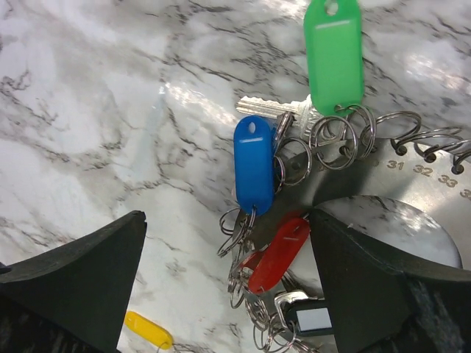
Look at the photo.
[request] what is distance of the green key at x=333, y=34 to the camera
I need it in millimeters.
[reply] 114 mm
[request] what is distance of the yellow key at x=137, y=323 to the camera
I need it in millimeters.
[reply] 244 mm
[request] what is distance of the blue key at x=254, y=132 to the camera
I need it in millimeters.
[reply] 131 mm
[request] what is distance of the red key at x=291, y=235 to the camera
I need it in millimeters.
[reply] 147 mm
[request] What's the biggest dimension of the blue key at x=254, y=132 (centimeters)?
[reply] 4.3 cm
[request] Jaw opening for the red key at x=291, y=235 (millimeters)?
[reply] 15 mm
